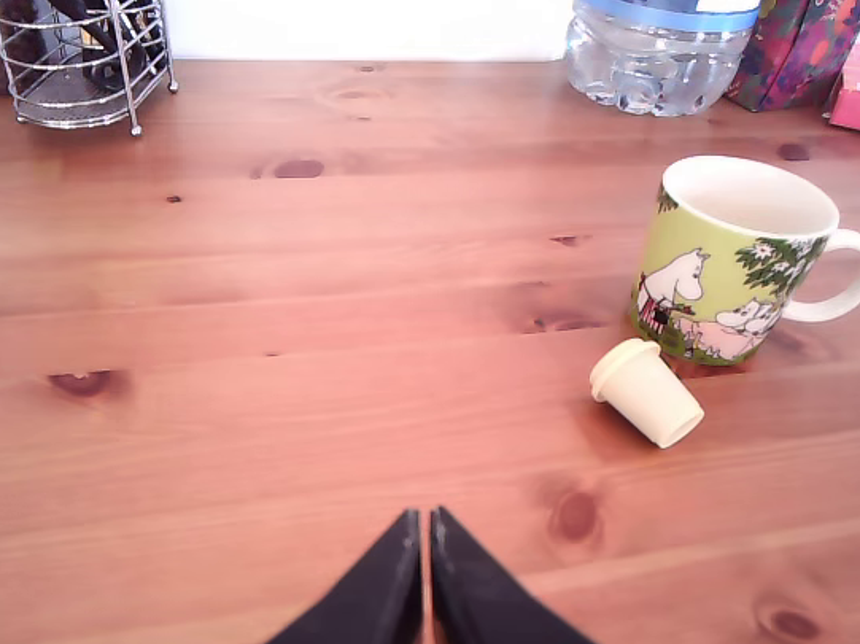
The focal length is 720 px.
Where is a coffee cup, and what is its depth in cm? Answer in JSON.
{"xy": [739, 259], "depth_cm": 32.8}
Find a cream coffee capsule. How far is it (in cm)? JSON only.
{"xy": [644, 391], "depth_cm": 31.9}
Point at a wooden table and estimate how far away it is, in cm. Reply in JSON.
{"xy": [280, 302], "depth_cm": 38.6}
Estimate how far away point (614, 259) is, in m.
0.445
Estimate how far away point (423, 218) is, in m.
0.465
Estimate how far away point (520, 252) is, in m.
0.443
